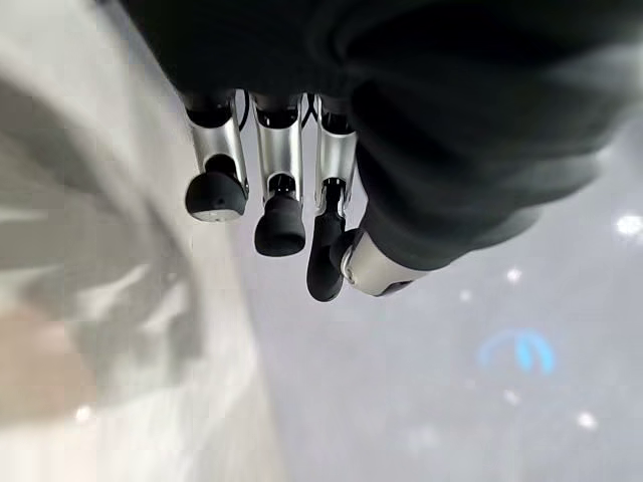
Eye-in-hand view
range to pixel (266,210) ... 0.142 m
deeper of pixel (193,98) and pixel (97,139) ... pixel (97,139)
farther object (pixel (340,229) | pixel (62,290)) ... pixel (340,229)
depth of pixel (137,389) ... 0.108 m
sensor-to-pixel (97,214) distance ... 0.110 m
